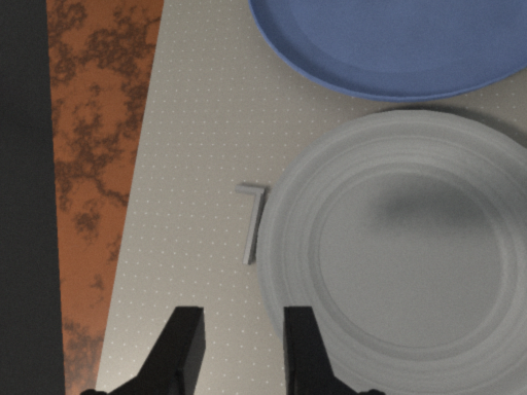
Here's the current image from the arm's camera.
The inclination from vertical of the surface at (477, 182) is 69°.
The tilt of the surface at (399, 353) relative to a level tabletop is 21°.
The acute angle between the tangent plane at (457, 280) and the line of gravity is 90°.
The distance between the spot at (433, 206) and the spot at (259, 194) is 12.9 cm.
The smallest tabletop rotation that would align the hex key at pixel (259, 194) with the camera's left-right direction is 79°.
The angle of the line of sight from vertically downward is 17°.
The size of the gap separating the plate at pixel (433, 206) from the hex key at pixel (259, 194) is 1.3 cm.
